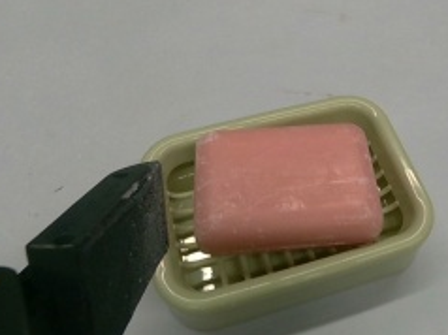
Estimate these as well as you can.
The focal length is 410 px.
depth from camera for the pink soap bar near (285, 177)
[centimetres] Leave out the unit.
17.0
If you measured the pink soap bar near (285, 177) with a tape, what would you get along its longest side? [centimetres] Leave out the unit.
7.4
If I drew a straight line from the pink soap bar near (285, 177) to the soap dish near (219, 290), how long would it be? [centimetres] Leave out the unit.
5.2
Edge to edge, how wide is the pink soap bar near (285, 177)? [centimetres] Leave out the unit.
5.1
Estimate the camera's range to the soap dish near (219, 290). [centimetres] Leave out the unit.
16.0
